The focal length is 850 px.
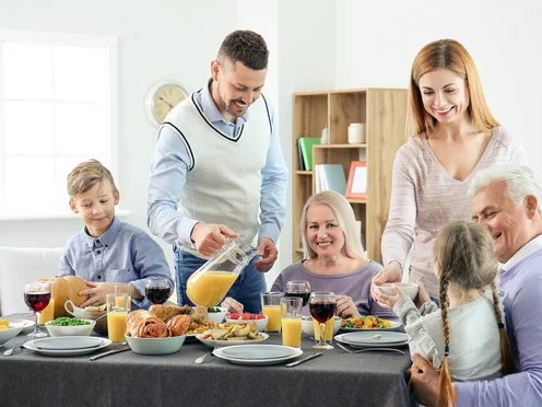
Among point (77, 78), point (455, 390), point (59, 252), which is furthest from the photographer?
point (77, 78)

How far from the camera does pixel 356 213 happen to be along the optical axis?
19.7 ft

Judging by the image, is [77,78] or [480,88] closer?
[480,88]

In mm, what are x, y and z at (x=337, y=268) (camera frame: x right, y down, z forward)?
(242, 238, 3126)

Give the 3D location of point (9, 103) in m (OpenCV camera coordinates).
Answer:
(-1.85, -0.71, 6.10)

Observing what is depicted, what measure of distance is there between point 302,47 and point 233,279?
14.0 ft

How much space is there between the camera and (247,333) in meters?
2.28

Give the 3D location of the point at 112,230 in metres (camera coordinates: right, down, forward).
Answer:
(-0.58, 0.10, 3.13)

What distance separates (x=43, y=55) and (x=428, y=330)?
484 cm

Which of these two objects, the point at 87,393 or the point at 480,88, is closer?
the point at 87,393

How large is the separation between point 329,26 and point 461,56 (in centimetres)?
405

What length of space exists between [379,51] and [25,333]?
4128mm

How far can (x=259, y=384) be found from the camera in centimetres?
201

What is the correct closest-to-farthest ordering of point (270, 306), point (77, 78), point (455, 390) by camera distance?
point (455, 390), point (270, 306), point (77, 78)

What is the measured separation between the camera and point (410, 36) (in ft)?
19.1

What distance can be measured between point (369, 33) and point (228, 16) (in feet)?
4.18

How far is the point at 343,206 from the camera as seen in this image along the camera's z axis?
3.13 metres

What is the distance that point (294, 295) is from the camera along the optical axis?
2.41 meters

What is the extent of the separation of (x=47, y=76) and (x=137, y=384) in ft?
15.1

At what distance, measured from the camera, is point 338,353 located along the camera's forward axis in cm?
216

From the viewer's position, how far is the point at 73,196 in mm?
3113

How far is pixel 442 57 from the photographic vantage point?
2545mm

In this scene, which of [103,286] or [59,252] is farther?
[59,252]
